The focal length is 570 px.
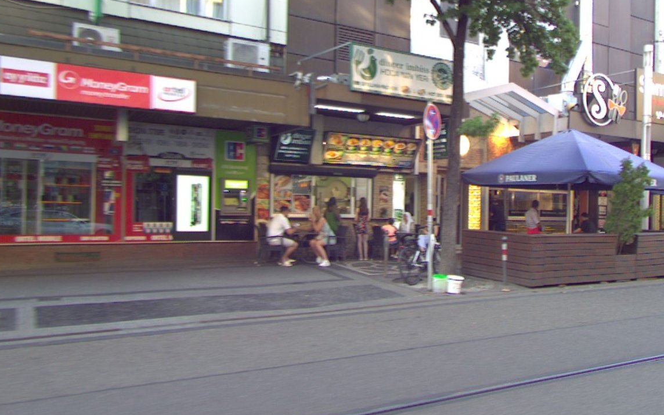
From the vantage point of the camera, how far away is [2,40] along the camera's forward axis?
365 inches

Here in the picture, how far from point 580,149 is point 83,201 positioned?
1077cm

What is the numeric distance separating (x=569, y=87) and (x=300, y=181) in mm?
9173

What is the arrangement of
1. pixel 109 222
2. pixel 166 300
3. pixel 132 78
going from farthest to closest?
pixel 109 222, pixel 132 78, pixel 166 300

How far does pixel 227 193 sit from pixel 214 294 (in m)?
4.85

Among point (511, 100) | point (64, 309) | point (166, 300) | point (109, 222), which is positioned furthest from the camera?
point (511, 100)

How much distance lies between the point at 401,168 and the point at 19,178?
8983mm

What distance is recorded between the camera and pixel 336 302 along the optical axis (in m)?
8.94

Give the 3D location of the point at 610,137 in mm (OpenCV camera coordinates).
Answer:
(8577, -2078, 17006)

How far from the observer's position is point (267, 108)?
11177mm

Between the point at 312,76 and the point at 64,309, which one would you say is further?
the point at 312,76

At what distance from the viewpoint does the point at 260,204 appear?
13.8m

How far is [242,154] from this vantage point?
13.6m

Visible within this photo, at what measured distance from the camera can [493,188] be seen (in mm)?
17738

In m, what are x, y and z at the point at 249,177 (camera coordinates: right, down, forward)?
(-1.93, -0.68, 13.74)

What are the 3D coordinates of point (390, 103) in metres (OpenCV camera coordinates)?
(1.30, -2.22, 12.64)

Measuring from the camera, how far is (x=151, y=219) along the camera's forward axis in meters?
15.4

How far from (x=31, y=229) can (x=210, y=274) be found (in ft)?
17.9

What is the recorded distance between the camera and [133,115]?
40.0ft

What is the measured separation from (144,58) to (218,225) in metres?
4.30

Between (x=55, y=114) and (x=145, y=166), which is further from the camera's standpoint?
(x=145, y=166)

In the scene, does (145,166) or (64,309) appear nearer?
(64,309)

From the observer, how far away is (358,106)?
1303cm
